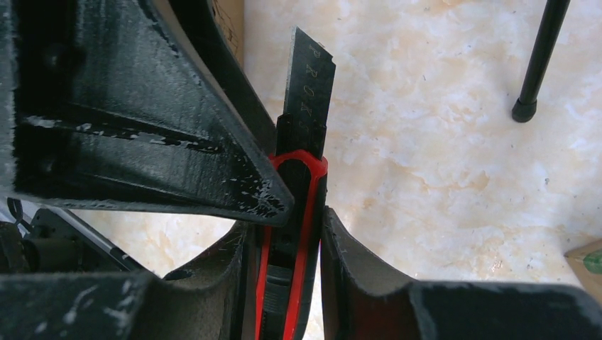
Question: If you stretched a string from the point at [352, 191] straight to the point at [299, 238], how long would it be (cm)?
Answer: 21.3

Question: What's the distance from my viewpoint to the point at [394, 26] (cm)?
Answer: 35.6

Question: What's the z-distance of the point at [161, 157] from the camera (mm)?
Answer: 93

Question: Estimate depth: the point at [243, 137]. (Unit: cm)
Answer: 9.4

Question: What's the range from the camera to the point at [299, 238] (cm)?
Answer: 13.8

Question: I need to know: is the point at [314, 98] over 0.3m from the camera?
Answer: no

